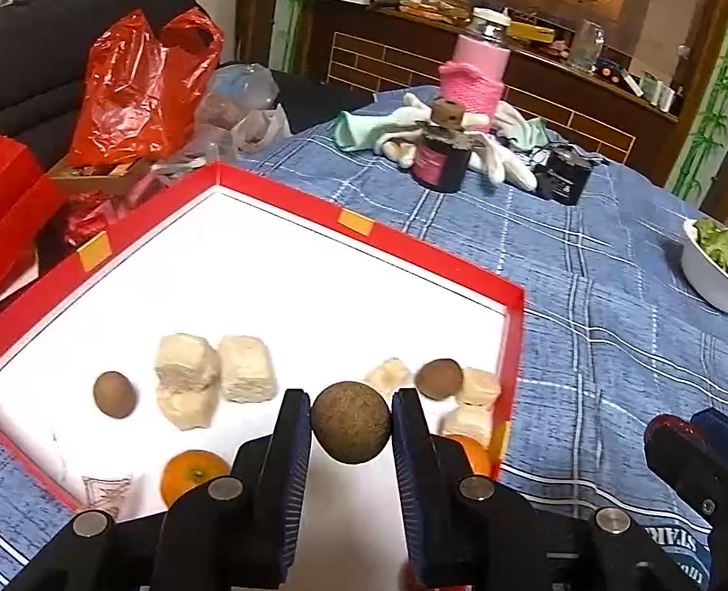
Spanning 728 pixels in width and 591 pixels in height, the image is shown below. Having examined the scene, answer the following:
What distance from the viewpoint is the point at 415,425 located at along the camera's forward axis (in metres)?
0.10

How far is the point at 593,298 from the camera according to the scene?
1.198ft

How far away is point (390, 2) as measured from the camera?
1.15m

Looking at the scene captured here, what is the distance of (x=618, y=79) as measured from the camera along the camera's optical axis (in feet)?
3.44

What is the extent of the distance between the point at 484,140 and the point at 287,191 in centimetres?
24.7

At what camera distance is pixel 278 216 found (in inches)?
13.65

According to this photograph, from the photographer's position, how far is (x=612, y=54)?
1.09 m

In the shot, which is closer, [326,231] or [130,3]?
[326,231]

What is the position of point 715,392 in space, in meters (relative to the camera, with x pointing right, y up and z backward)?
(0.316, -0.089, -0.310)

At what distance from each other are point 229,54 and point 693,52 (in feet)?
5.44

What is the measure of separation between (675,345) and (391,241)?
280 millimetres

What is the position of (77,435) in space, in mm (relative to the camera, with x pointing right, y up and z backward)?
(-138, -69, -182)

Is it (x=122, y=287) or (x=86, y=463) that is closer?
(x=86, y=463)

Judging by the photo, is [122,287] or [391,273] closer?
[122,287]

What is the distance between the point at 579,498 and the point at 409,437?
0.607ft

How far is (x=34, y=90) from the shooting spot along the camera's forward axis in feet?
2.54

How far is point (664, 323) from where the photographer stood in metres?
0.36

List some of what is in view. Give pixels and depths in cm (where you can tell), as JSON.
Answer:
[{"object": "orange", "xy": [192, 475]}, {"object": "red tray", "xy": [519, 309], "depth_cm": 30.5}, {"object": "round brown fruit", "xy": [351, 423], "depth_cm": 11.2}]
